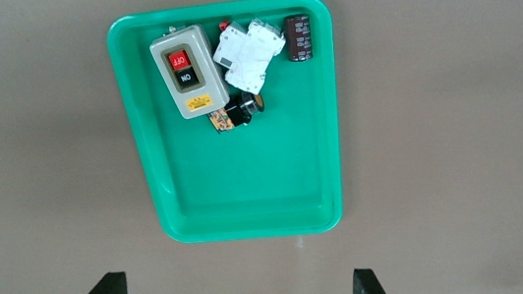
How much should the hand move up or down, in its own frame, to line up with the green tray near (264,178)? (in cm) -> down: 3.7
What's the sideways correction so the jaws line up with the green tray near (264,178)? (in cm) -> right: 0.7
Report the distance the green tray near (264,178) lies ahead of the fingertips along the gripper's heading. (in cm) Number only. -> 38.3
